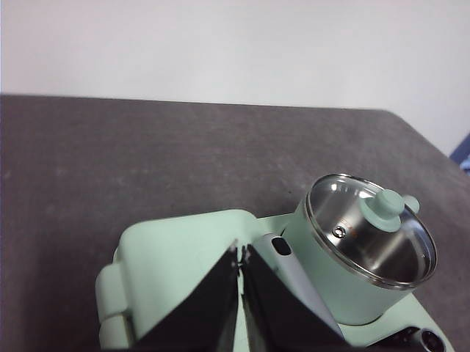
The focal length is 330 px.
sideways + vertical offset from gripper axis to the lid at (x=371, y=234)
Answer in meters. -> Right by 0.165 meters, down by 0.144 meters
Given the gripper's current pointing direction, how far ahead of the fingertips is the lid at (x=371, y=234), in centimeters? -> 25.4 centimeters
